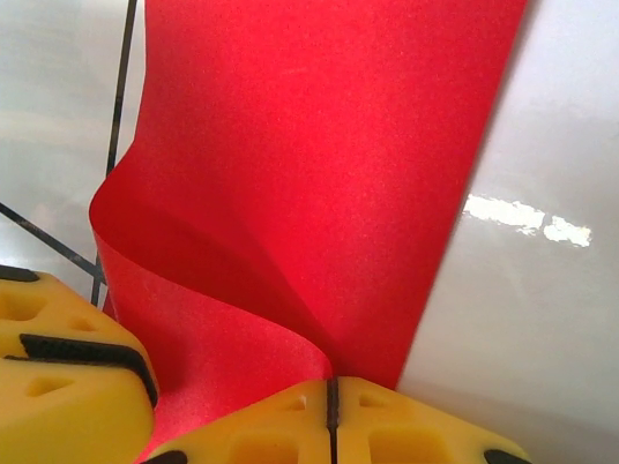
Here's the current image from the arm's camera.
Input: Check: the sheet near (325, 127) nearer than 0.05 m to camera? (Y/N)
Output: N
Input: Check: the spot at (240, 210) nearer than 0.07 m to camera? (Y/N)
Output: N
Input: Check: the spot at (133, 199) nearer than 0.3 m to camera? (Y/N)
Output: Y
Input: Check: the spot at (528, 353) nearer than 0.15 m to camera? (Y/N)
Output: Y
